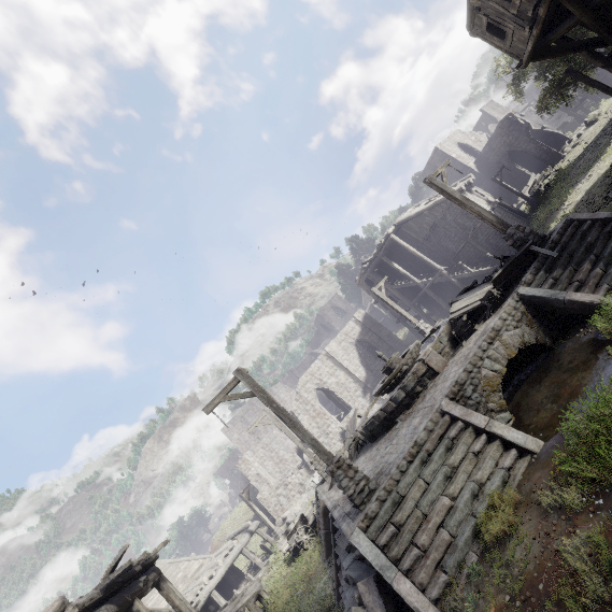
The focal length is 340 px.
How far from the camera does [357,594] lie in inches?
305

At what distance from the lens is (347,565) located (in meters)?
8.80

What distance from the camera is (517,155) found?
124 ft

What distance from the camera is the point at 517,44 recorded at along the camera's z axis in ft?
45.4

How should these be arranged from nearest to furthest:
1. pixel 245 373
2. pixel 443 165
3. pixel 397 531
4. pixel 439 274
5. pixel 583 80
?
pixel 397 531, pixel 245 373, pixel 443 165, pixel 583 80, pixel 439 274

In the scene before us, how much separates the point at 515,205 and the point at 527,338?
33201mm

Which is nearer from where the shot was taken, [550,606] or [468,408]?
[550,606]

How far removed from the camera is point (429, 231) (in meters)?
30.0

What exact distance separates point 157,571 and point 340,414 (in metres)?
30.1

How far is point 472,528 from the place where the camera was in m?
6.77

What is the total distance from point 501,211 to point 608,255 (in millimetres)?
20613

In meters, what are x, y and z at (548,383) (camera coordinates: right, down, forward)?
(6.01, 1.90, 8.57)

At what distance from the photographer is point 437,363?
12.2 m

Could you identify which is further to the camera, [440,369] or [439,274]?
[439,274]

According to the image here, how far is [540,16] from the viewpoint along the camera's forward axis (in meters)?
11.5

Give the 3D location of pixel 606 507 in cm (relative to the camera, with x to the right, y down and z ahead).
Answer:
(413, 276, 483)

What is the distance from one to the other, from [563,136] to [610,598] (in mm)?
42857

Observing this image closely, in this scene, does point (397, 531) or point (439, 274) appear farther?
point (439, 274)

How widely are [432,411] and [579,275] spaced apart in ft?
18.6

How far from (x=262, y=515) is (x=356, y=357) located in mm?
16688

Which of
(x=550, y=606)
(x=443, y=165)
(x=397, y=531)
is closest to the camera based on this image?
(x=550, y=606)

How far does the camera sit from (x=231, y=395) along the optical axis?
31.8ft

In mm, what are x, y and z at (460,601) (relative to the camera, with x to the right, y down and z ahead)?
(2658, 5043, 6083)
